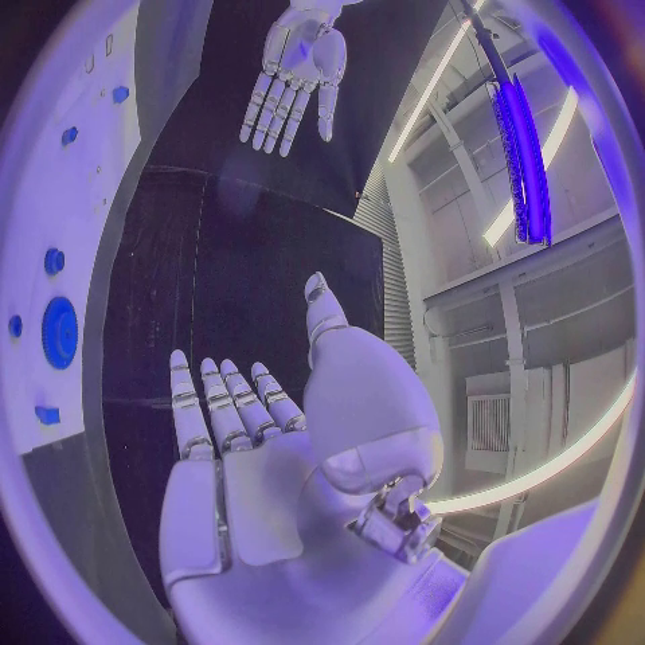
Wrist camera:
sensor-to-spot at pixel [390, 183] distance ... 172.8cm.
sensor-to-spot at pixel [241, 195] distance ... 74.9cm.
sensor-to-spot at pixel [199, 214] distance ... 65.3cm.
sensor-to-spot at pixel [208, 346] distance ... 68.2cm.
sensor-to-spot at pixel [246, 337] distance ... 76.2cm.
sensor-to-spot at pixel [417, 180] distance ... 222.2cm.
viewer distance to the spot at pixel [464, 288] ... 151.8cm.
